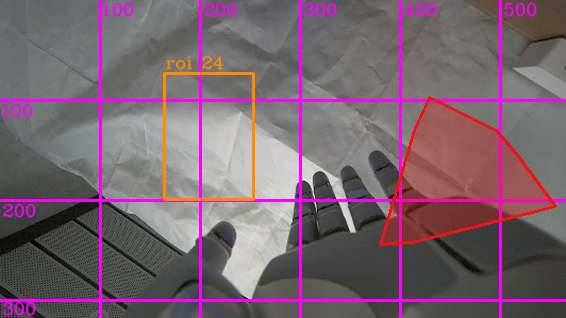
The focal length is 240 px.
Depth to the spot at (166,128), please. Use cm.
61.4 centimeters
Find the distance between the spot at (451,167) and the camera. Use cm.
45.1 centimeters
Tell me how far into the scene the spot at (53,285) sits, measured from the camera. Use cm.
109.0 centimeters
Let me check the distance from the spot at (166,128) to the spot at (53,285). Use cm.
106.8 centimeters
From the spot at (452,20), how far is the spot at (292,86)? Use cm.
31.9 centimeters
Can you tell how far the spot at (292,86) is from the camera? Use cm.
50.2 centimeters
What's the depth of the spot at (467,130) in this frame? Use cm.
44.3 centimeters
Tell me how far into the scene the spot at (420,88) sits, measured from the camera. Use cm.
45.3 centimeters
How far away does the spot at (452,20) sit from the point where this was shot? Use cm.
44.2 centimeters
